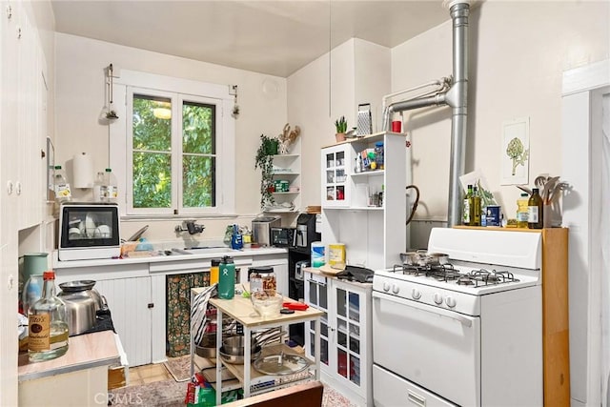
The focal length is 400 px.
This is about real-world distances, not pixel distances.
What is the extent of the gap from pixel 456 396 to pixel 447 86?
216 centimetres

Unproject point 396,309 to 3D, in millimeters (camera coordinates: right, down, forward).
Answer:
(562, 654, 2467)

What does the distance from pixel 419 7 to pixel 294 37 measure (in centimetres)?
114

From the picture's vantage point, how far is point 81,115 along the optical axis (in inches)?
146

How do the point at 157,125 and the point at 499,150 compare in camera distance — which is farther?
the point at 157,125

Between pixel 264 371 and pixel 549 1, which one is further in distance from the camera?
pixel 549 1

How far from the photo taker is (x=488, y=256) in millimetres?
2443

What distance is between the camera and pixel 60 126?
3627mm

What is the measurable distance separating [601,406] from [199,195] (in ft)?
12.1

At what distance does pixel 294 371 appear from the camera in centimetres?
205

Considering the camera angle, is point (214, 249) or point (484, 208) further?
point (214, 249)

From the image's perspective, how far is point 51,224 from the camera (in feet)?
10.3

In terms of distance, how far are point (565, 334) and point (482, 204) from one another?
35.0 inches

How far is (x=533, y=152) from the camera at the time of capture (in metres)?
2.61

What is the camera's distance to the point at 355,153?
123 inches

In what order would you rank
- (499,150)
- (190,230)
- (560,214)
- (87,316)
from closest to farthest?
(87,316) → (560,214) → (499,150) → (190,230)

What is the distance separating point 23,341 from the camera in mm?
1497

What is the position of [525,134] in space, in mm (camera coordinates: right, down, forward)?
(1470, -457, 2660)

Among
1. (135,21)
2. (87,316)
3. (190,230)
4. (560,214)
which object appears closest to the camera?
(87,316)

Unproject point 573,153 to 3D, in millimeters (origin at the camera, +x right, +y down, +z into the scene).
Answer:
(1541, -285, 2293)

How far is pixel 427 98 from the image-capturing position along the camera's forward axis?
3.15 meters

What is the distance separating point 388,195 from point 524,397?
1.40 metres

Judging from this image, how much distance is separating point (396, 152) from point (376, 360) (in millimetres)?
1410
